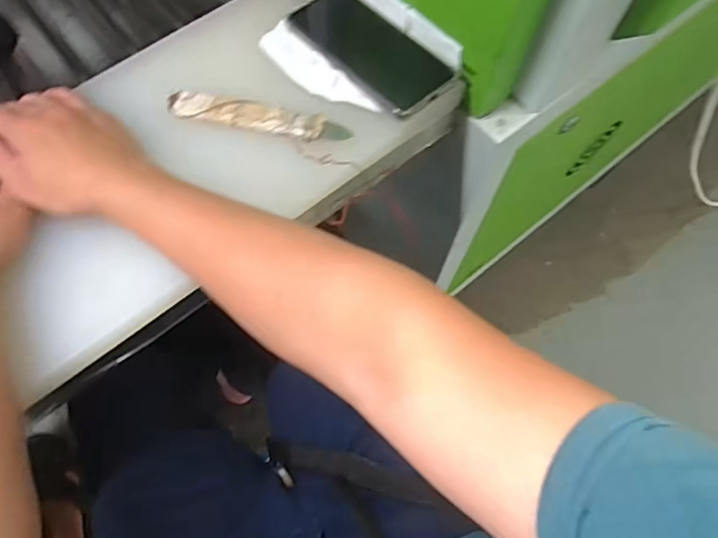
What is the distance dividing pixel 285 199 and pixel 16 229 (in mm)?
213

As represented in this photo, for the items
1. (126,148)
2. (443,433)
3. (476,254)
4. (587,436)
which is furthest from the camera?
(476,254)

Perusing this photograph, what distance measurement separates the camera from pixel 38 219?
40.8 centimetres

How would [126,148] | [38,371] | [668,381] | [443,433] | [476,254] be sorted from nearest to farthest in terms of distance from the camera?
[443,433] < [38,371] < [126,148] < [476,254] < [668,381]

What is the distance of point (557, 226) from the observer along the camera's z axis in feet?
4.292

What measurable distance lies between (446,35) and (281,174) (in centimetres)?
19.7

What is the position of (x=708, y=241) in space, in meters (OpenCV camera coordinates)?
(0.871, -0.070, 1.336)

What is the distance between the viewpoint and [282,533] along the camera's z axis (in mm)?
445

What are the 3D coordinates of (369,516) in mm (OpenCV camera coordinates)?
(8, 204, 434)

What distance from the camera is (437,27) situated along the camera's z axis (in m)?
0.474

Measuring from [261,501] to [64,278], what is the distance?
0.857 feet

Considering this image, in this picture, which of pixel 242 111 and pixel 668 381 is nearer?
pixel 242 111

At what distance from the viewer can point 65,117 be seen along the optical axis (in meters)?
0.402

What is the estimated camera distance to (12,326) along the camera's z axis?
0.368 metres

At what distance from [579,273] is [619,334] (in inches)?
6.91

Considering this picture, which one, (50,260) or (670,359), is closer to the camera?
(50,260)

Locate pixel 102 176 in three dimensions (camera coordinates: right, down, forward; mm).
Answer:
(-191, -69, 376)

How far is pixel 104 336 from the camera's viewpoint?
40.2cm

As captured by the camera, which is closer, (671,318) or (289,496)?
(289,496)

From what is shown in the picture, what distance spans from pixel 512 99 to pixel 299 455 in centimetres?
41.8

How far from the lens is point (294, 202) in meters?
0.445

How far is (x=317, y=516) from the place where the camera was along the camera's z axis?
45.1cm

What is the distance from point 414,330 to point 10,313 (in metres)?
0.304
